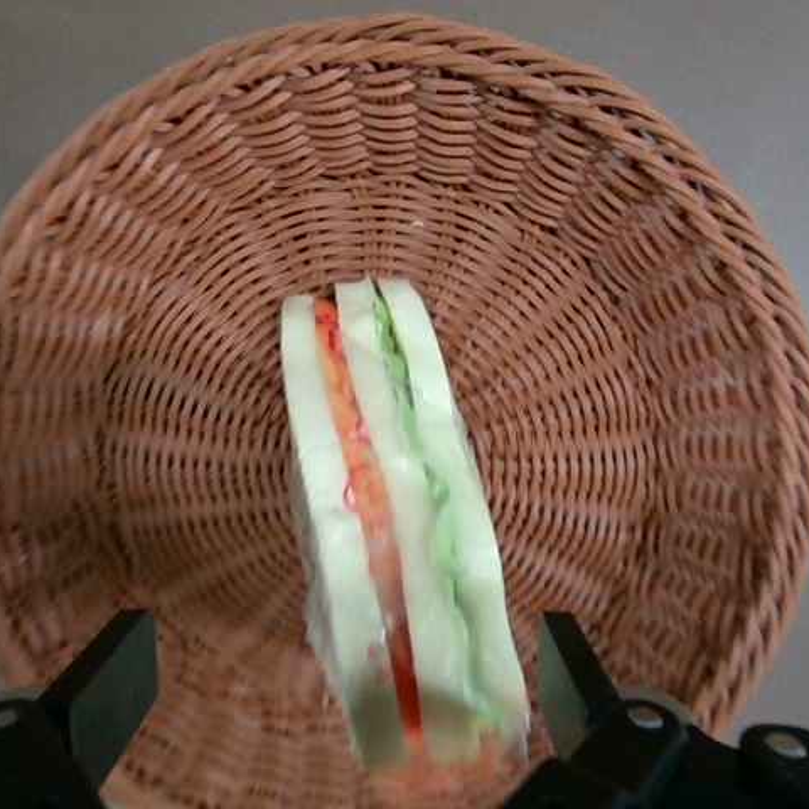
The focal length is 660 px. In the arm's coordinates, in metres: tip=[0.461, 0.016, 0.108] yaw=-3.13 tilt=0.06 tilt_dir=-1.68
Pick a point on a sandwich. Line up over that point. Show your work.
Sandwich: at (391, 540)
Where the gripper would land: (354, 610)
Offset right in the image ≈ 0.010 m
Offset up in the image ≈ 0.017 m
Image right, in the arm's axes = (cos(yaw), sin(yaw)) = (cos(-3.13), sin(-3.13)) = (-1.000, -0.012)
Image up, in the arm's axes = (-sin(yaw), cos(yaw)) = (0.012, -1.000)
Move = offset right × image right + offset up × image up = 0.010 × (-1.000, -0.012) + 0.017 × (0.012, -1.000) = (-0.010, -0.017) m
New position = tip + move = (0.461, 0.016) + (-0.010, -0.017) = (0.451, -0.001) m
Distance to move = √((-0.010)² + (-0.017)²) = 0.01972 m
Already lined up (within 0.02 m)? 0.01972 < 0.02, so yes
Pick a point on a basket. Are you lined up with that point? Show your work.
Basket: at (666, 285)
Where the gripper would land: (354, 610)
Offset right in the image ≈ 0.105 m
Offset up in the image ≈ 0.088 m
Image right, in the arm's axes = (cos(yaw), sin(yaw)) = (cos(-3.13), sin(-3.13)) = (-1.000, -0.012)
Image up, in the arm's axes = (-sin(yaw), cos(yaw)) = (0.012, -1.000)
Move = offset right × image right + offset up × image up = 0.105 × (-1.000, -0.012) + 0.088 × (0.012, -1.000) = (-0.104, -0.089) m
New position = tip + move = (0.461, 0.016) + (-0.104, -0.089) = (0.357, -0.073) m
Distance to move = √((-0.104)² + (-0.089)²) = 0.137 m
Lined up (within 0.02 m)? 0.137 ≥ 0.02, so no
